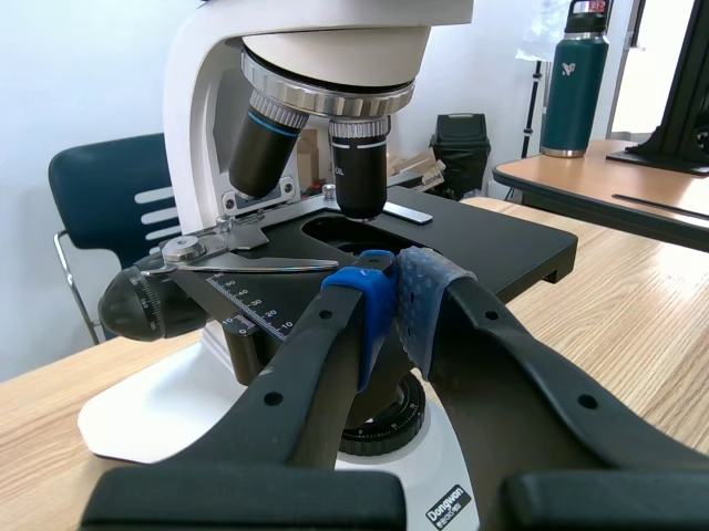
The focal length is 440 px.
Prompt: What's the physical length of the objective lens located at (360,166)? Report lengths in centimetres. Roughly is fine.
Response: I'd say 4 centimetres.

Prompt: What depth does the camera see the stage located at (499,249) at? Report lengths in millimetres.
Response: Its depth is about 182 millimetres.

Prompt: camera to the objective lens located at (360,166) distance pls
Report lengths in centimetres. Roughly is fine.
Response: That's 17 centimetres.

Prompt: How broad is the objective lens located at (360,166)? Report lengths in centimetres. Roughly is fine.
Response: Approximately 2 centimetres.

